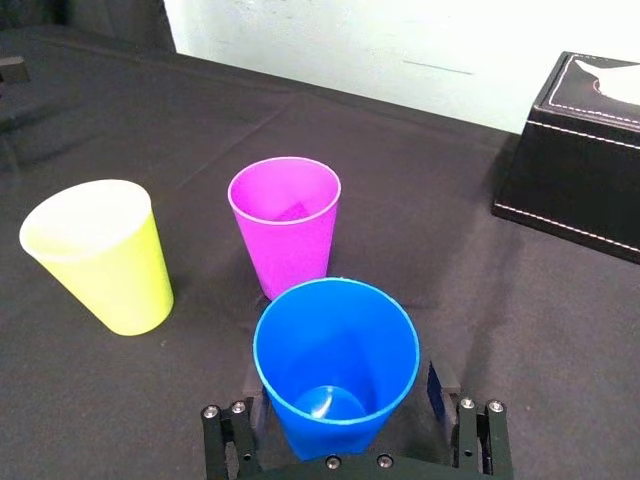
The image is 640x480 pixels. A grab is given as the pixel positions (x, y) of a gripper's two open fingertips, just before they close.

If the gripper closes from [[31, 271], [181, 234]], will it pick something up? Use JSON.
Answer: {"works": true}

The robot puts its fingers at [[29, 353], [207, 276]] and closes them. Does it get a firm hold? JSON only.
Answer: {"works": false, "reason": "slips"}

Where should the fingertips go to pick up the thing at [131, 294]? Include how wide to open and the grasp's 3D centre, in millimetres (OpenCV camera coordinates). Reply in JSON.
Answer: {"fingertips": [[29, 291], [178, 223]], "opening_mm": 85, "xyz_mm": [-123, 5, 226]}

